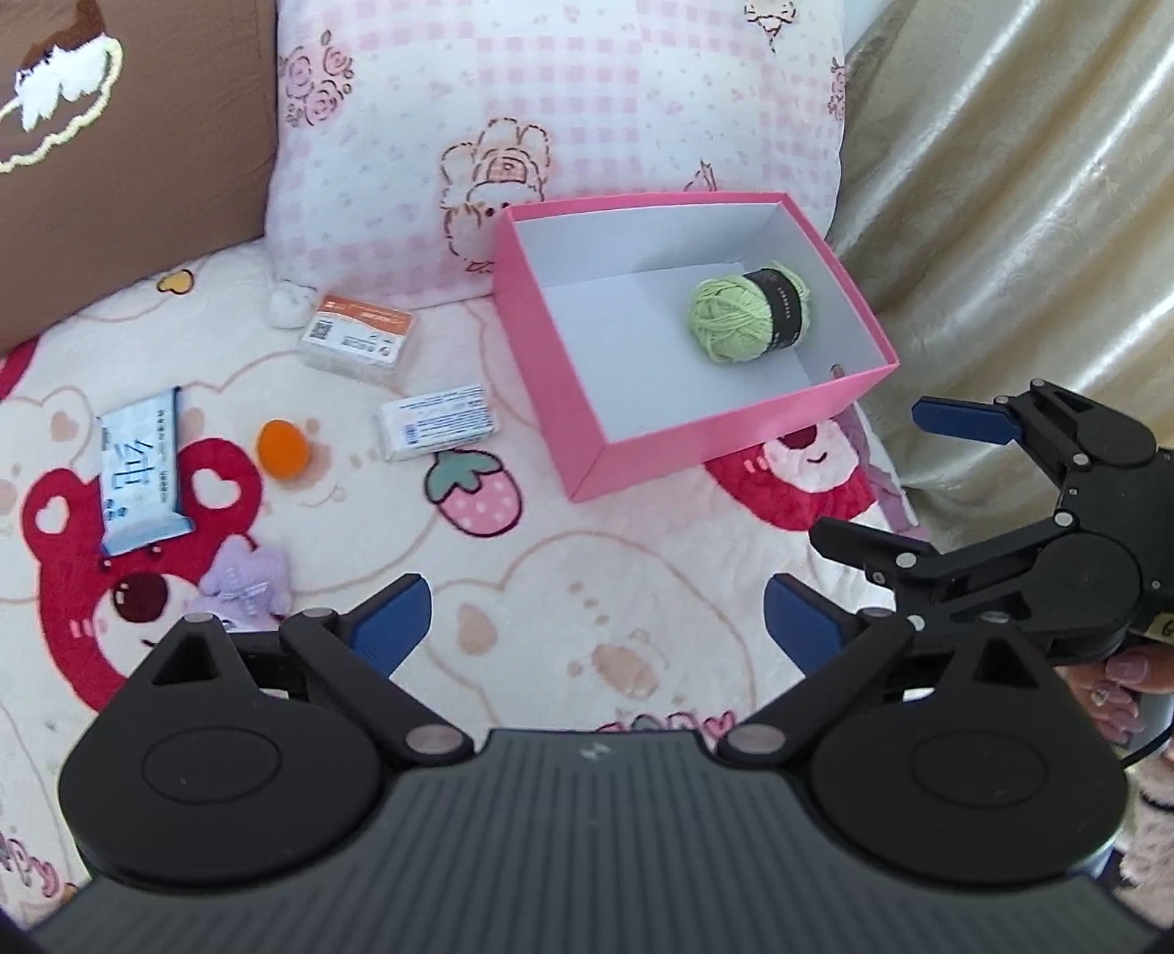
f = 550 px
Give the depth of the orange-and-white packet at (360, 342) relative to the camera. In centimeters, please. Reply in plain English. The image puts the orange-and-white packet at (360, 342) at a depth of 38.4 centimetres.
Roughly how long would you say the white packet at (437, 423) is? In centimeters, please. Reply in plain English. The length of the white packet at (437, 423) is about 8.5 centimetres.
What is the distance between the camera and the pink box at (580, 412)? In centimeters, please. Reply in plain English. The pink box at (580, 412) is at a depth of 33.3 centimetres.
which is nearer, the gold curtain at (1028, 206) or the blue packet at (140, 467)
Reply in plain English. Of the blue packet at (140, 467) and the gold curtain at (1028, 206), the one nearer the lens is the blue packet.
Pick the nearer of the small purple plush at (246, 580) and the white packet at (437, 423). Reply in plain English. Of the two, the small purple plush at (246, 580) and the white packet at (437, 423), the one nearest the camera is the small purple plush.
